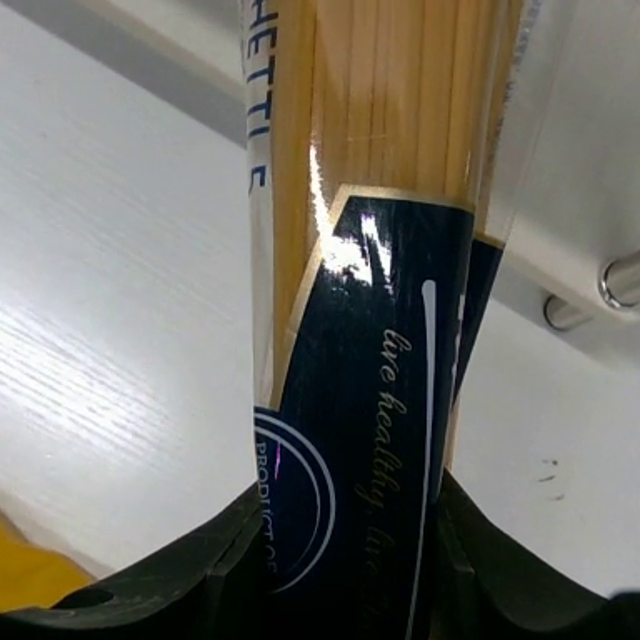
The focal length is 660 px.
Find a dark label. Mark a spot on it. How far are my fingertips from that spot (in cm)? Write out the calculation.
Where the fingertips would meet: pixel (359, 479), depth ≈ 14.9 cm
Dark label: pixel (349, 454), depth ≈ 9.8 cm
Ahead = object depth - fingertip depth = 9.8 - 14.9 = -5.1 cm
Right of the fingertips ≈ 0.1 cm
Down from the fingertips ≈ -1.0 cm
Straight-line distance = sqrt(ahead^2 + right^2 + down^2) = sqrt((-5.1)^2 + 0.1^2 + (-1.0)^2) = 5.2 cm
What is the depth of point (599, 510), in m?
0.416
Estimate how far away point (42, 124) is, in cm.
35.5
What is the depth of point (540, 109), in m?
0.356
